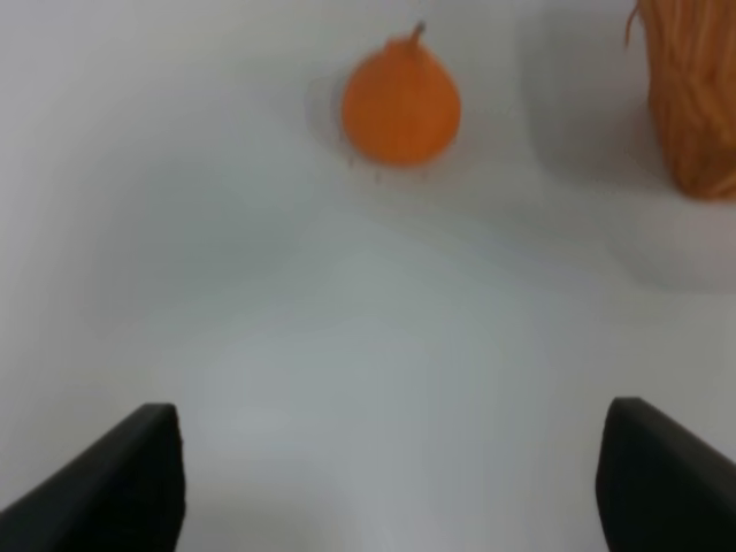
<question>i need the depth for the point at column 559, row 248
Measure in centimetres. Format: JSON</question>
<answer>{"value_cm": 46.9}</answer>
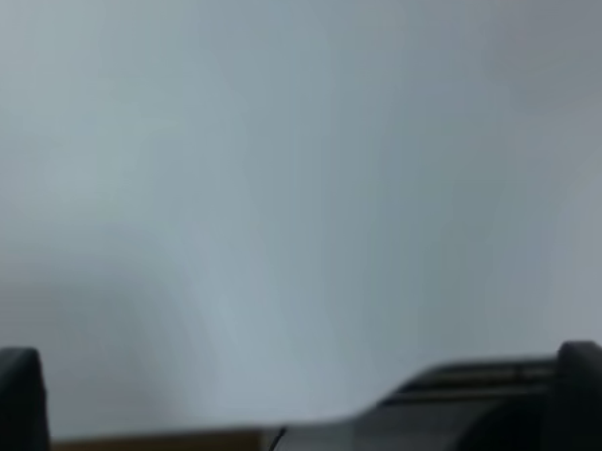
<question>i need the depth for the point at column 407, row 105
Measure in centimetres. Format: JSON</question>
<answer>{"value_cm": 37.6}</answer>
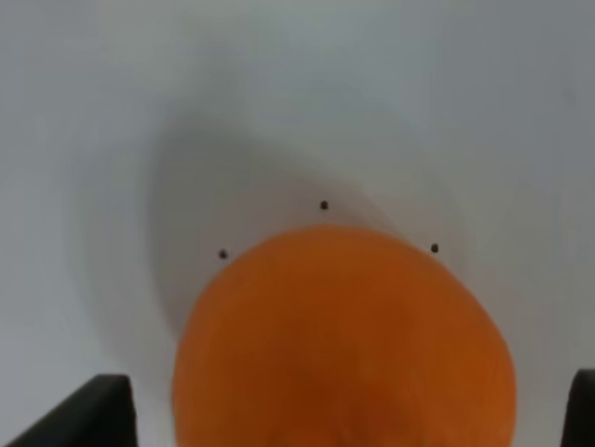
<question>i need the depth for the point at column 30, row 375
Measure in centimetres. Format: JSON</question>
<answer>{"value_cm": 21.5}</answer>
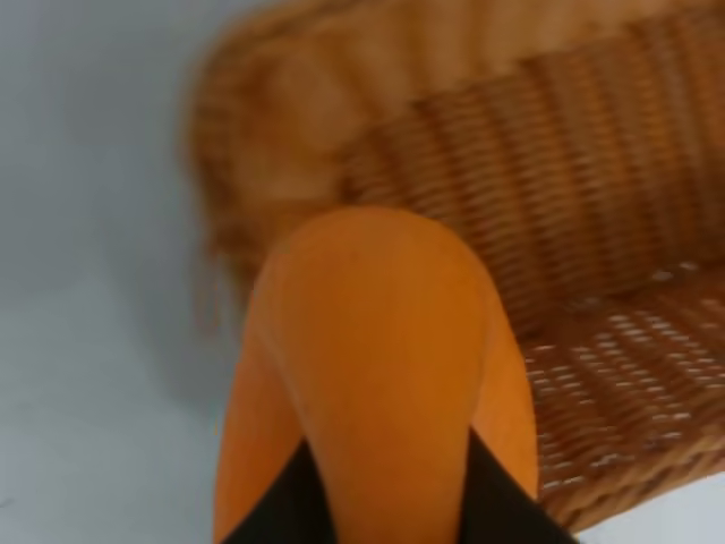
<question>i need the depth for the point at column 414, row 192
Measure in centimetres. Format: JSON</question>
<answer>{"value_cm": 29.1}</answer>
